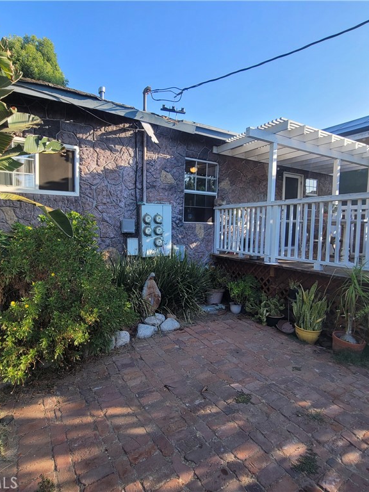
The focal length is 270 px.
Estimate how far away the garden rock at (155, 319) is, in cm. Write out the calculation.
Edges: (143, 319), (165, 319)
Real size ≈ 33.6 cm
Size in the image = 165 - 143 = 22 px
Distance from the camera = focal length · real size / size in the image = 270 · 33.6 / 22 = 412.4 cm
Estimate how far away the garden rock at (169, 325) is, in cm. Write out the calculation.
Edges: (159, 325), (180, 325)
Real size ≈ 33.1 cm
Size in the image = 180 - 159 = 21 px
Distance from the camera = focal length · real size / size in the image = 270 · 33.1 / 21 = 425.6 cm
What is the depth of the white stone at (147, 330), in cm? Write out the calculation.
Edges: (136, 330), (157, 330)
Real size ≈ 30.2 cm
Size in the image = 157 - 136 = 21 px
Distance from the camera = focal length · real size / size in the image = 270 · 30.2 / 21 = 388.3 cm
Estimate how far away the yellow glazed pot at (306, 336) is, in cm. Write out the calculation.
Edges: (294, 329), (320, 333)
Real size ≈ 38.4 cm
Size in the image = √((320 - 294)² + (333 - 329)²) = 26 px
Distance from the camera = focal length · real size / size in the image = 270 · 38.4 / 26 = 398.8 cm
